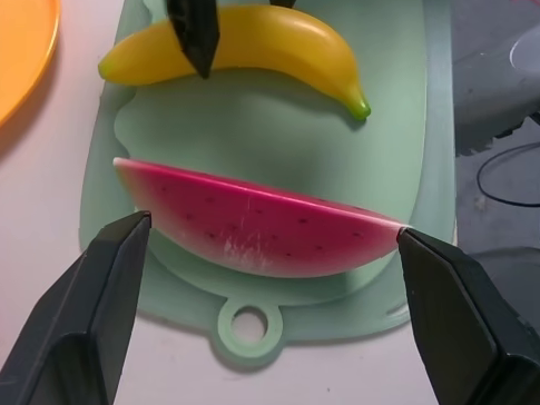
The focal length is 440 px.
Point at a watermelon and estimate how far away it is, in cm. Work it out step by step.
Location: (249, 227)
Edges: (134, 201), (380, 257)
Apparent size = sqrt((380 - 134)**2 + (257 - 201)**2) = 252 px
Real size ~ 10.8 cm
Distance from the camera = focal length * real size / apparent size = 440 * 10.8 / 252 = 18.9 cm
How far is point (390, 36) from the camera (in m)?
0.27
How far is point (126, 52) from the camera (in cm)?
24.2
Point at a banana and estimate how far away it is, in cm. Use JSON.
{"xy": [264, 37], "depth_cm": 24.2}
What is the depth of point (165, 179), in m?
0.18
